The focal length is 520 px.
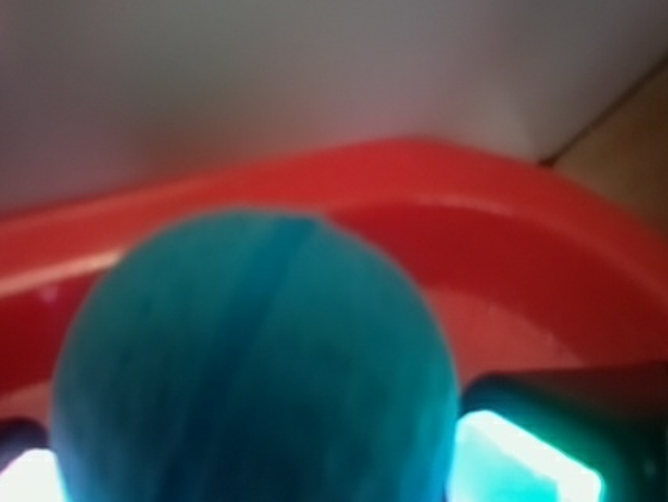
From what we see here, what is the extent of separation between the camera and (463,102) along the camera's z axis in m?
0.08

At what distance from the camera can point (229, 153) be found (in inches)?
2.62

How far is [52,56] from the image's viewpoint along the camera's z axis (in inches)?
1.72

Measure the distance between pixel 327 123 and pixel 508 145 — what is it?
4.0 cm

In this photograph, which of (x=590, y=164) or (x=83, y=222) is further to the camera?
(x=590, y=164)

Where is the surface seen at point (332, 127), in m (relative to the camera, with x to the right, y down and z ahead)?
(0.000, -0.017, 0.071)

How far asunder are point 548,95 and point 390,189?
0.03 m

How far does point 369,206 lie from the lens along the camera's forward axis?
75 mm

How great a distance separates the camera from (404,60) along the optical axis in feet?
0.21

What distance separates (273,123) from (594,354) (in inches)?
2.58

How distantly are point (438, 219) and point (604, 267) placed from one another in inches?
1.09

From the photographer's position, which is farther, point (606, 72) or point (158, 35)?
point (606, 72)

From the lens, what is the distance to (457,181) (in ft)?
0.26

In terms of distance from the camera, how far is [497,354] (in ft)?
0.29

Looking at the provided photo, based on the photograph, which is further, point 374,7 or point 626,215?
point 626,215

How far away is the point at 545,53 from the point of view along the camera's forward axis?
0.07m

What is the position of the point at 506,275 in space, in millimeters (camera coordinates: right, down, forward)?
(28, 4, 87)

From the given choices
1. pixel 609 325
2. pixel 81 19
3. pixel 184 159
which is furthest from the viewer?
pixel 609 325

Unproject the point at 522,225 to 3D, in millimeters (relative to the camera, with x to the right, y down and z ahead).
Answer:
(29, -4, 82)

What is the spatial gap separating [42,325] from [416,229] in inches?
2.15

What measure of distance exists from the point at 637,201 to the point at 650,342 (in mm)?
25

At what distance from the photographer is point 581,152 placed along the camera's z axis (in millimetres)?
100

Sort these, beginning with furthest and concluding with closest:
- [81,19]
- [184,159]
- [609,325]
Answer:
1. [609,325]
2. [184,159]
3. [81,19]
